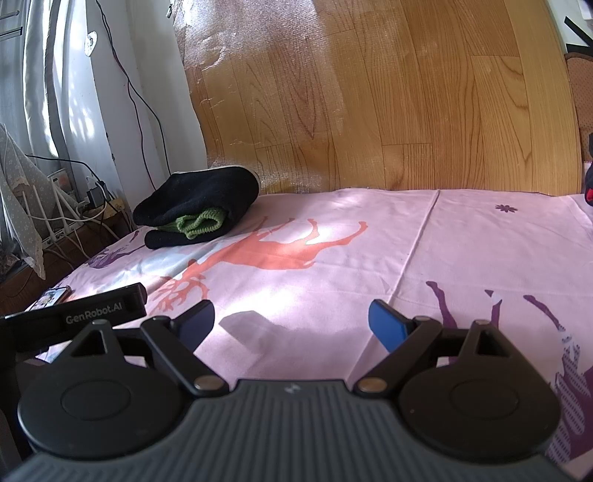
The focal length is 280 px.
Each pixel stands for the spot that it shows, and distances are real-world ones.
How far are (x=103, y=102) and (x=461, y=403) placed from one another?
2.701 feet

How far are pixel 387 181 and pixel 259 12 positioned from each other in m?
0.40

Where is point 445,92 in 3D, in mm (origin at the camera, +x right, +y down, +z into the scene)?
(231, -226, 328)

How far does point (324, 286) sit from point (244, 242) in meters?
0.15

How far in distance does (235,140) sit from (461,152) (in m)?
0.44

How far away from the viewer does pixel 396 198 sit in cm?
38.8

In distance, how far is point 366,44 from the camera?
346mm

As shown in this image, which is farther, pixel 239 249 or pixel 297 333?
pixel 239 249

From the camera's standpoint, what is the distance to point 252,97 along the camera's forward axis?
49.1 cm

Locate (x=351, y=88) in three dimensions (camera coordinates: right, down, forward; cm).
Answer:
(9.7, -25.2, 40.1)

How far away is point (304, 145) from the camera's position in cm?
49.8

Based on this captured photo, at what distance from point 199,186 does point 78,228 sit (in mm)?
443

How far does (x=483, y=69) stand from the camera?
0.28 meters

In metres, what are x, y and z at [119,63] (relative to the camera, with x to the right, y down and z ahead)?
(-0.479, -0.493, 0.534)

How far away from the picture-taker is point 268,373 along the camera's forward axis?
152 millimetres

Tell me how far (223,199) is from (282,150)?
0.710 feet

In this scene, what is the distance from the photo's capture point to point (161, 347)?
0.227 feet

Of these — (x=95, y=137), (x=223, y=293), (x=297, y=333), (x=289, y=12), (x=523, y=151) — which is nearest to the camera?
(x=297, y=333)

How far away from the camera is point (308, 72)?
1.368 feet

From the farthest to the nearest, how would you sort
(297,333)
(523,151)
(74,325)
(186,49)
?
(186,49) → (523,151) → (297,333) → (74,325)

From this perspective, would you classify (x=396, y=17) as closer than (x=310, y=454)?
No

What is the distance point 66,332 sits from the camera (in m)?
0.12

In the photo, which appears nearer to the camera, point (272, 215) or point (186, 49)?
point (272, 215)
